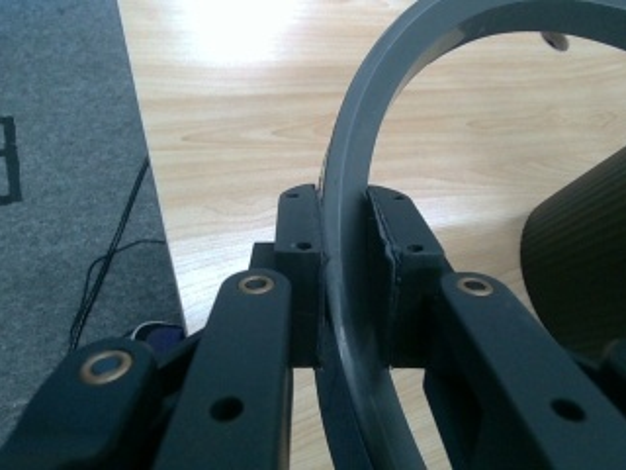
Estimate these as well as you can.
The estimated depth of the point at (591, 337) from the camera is 34 cm.
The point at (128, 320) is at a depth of 85 cm.
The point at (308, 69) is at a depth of 41 cm.
